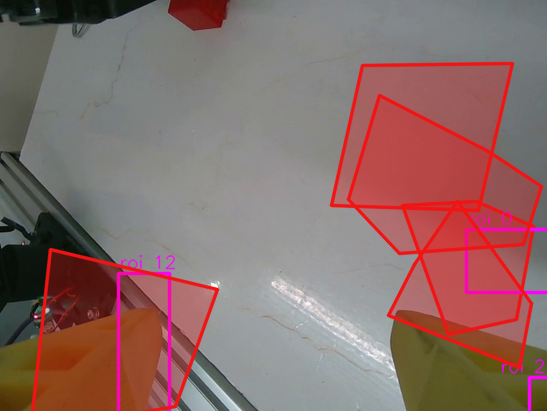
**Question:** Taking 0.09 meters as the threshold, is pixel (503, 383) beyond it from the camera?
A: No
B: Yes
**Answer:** A

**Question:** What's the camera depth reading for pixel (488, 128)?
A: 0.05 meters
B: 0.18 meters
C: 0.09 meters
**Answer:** B

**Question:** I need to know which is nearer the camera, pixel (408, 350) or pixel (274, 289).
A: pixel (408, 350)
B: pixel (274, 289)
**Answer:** A

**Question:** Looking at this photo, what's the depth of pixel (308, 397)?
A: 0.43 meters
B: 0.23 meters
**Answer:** B

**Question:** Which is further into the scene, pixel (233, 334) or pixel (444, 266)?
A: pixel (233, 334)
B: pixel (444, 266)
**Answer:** A

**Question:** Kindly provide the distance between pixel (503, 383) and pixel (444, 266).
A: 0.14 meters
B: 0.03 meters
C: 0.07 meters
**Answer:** A

